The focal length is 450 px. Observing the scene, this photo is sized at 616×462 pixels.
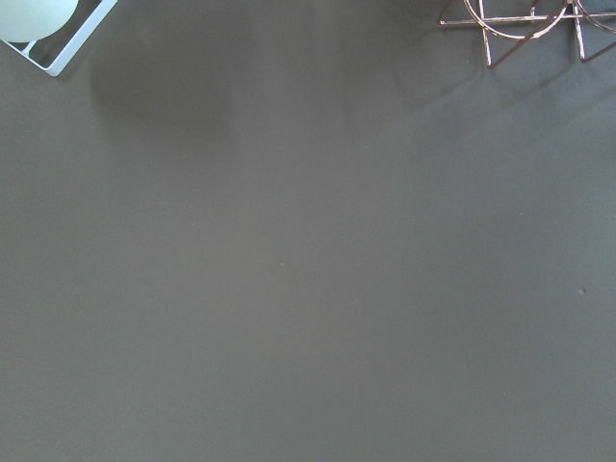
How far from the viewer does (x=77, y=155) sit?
0.377 m

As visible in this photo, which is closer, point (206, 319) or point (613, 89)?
point (206, 319)

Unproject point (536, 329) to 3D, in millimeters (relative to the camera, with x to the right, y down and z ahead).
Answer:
(200, 84, 392)

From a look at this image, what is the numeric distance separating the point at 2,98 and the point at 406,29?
353 millimetres

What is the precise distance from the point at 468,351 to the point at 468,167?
6.32 inches

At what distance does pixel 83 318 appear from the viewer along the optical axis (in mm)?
371

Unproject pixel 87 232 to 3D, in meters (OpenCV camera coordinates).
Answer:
(-0.185, -0.001, 0.375)

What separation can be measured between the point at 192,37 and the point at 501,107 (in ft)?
0.917

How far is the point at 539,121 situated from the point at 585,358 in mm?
214

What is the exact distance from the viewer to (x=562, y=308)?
0.394 meters

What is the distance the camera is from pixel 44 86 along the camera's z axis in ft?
1.240

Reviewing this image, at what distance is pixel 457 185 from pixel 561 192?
0.095 meters

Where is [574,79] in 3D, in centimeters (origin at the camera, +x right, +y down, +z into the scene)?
(24.1, -14.0, 40.5)

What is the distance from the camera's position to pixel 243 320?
0.379 metres

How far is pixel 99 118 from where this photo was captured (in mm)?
379

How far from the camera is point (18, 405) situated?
1.200 feet

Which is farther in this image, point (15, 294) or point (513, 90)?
point (513, 90)

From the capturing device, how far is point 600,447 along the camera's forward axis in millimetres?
391

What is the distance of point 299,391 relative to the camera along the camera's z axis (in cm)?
37.9

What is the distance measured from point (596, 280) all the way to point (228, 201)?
0.332 meters
